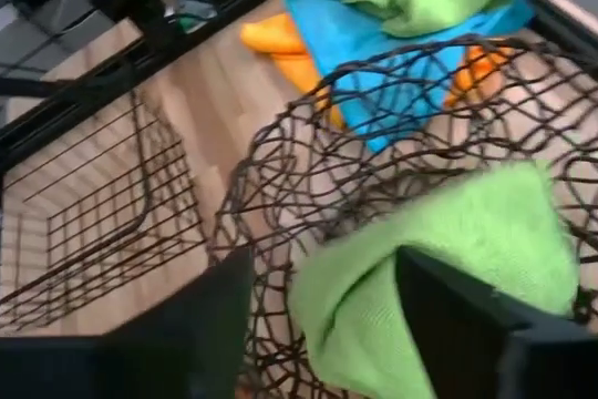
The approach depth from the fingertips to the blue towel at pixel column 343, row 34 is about 349 millimetres.
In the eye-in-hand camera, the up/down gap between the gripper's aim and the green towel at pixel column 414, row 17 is 100 millimetres up.
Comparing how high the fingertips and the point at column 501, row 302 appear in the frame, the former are higher.
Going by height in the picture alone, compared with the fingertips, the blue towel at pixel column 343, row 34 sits higher.
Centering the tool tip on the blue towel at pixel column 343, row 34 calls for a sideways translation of 44 millimetres to the right.
